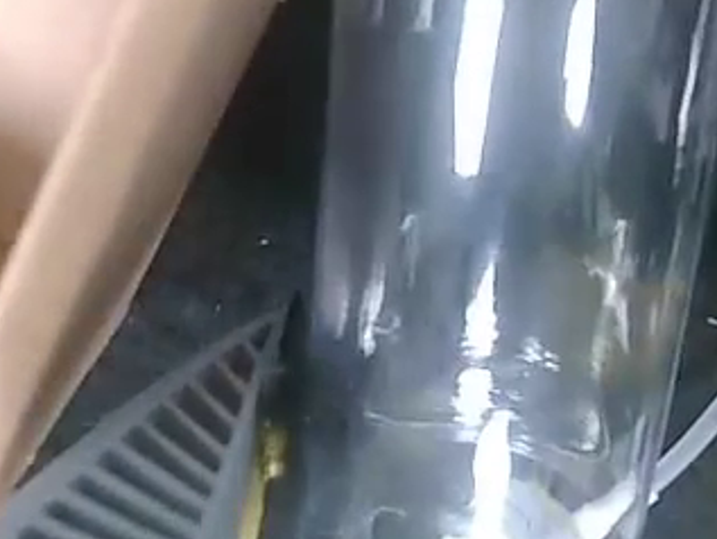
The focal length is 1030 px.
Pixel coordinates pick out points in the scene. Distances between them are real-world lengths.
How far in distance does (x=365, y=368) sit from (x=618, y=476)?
2.9cm

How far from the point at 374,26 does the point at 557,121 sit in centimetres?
2.0

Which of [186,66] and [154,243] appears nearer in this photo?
[186,66]

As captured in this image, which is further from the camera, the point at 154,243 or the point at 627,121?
the point at 154,243

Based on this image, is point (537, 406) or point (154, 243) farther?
point (154, 243)

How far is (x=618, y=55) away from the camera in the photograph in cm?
9.2

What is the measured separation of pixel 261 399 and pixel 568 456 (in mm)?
33

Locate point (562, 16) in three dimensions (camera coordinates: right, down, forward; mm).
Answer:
(18, -23, 90)

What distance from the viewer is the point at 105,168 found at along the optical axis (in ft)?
0.28

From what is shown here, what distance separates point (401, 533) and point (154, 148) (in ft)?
0.15

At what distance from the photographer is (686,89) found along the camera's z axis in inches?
3.81

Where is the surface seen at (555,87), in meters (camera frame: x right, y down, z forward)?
(0.018, -0.017, 0.093)

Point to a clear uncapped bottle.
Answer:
(507, 118)

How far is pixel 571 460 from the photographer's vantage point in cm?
10.5

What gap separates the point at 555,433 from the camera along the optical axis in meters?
0.10

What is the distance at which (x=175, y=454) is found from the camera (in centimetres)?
10.4

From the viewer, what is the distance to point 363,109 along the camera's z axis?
101mm

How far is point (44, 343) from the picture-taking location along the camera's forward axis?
0.303 ft
